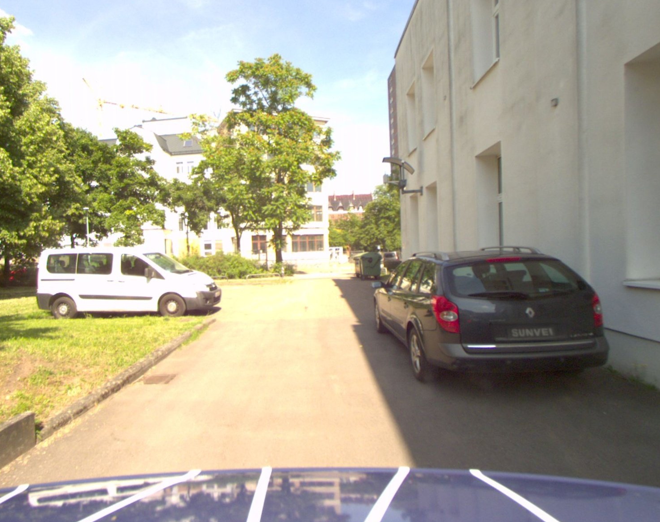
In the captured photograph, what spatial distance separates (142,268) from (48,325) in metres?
2.96

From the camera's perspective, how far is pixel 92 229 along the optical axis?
2460cm

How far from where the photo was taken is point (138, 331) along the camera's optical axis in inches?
308

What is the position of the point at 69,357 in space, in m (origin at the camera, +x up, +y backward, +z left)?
(-1.49, -5.72, 4.06)

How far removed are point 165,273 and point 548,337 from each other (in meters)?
8.42

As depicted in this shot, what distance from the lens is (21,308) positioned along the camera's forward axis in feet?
41.0

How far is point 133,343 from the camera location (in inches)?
270

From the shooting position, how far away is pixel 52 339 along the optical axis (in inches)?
275

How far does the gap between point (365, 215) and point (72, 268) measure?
59.0 m

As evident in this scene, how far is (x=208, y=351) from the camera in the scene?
698 cm

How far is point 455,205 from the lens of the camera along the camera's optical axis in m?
9.73

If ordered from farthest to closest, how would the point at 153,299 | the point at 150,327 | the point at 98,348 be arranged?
the point at 153,299 → the point at 150,327 → the point at 98,348

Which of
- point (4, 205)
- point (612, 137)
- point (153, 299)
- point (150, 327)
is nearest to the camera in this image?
point (612, 137)

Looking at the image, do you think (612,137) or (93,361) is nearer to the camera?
(612,137)

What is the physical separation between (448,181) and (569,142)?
182 inches

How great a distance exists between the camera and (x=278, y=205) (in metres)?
24.6

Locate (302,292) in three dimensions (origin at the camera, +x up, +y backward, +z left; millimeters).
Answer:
(-1300, -16837, 1271)

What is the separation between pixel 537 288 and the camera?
200 inches

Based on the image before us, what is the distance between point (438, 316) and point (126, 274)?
8881 millimetres

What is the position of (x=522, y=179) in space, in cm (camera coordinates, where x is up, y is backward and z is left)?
(125, -680, -286)

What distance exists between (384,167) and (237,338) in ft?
24.8

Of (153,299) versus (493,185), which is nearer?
(493,185)

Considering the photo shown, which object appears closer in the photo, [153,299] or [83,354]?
[83,354]
